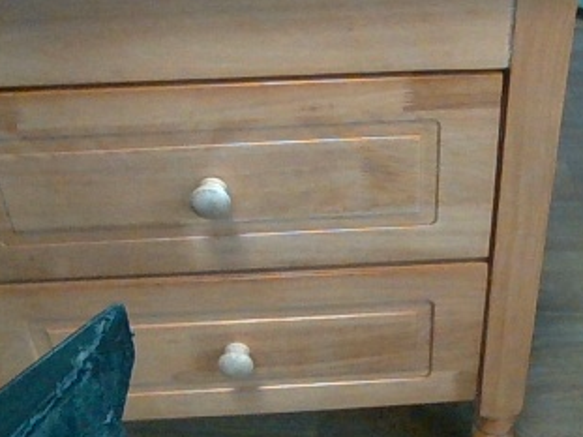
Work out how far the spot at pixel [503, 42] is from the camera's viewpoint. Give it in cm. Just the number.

42.3

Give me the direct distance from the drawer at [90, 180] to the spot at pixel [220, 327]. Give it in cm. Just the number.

15.0

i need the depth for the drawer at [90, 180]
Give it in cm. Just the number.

49.3

